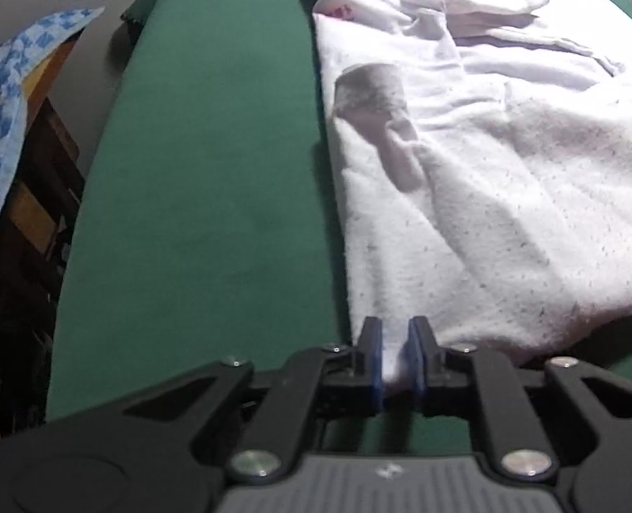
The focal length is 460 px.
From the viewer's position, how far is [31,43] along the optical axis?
421 millimetres

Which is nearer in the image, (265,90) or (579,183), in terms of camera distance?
(579,183)

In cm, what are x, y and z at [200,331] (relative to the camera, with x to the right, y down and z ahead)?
(-5.0, 3.3, 19.4)

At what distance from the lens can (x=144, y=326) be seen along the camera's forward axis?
19.9cm

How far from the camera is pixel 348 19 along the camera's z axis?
0.311m

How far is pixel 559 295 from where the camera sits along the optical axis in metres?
0.146

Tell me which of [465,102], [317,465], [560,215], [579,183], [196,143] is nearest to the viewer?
[317,465]

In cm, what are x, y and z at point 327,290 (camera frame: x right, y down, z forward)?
(0.5, 1.4, 19.5)

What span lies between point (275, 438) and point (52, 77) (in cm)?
51.4

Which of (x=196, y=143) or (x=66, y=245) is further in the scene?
(x=66, y=245)

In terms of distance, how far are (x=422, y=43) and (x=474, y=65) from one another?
3.9 cm

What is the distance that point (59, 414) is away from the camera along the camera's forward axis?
18.1 centimetres

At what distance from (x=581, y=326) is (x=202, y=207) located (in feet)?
0.604

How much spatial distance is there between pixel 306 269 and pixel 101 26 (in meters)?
0.612

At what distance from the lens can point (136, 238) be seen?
0.756 feet

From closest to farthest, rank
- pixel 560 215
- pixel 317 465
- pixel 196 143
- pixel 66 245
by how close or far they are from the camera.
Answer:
pixel 317 465 < pixel 560 215 < pixel 196 143 < pixel 66 245

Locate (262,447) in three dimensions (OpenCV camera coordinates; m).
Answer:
(-0.009, 0.030, 0.068)

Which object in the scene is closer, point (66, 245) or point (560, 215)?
point (560, 215)

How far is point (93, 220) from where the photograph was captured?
0.802 ft

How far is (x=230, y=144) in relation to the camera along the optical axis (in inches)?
10.19

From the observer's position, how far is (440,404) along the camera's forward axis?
95 mm

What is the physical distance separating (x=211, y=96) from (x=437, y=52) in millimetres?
150

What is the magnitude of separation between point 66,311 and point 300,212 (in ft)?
0.433
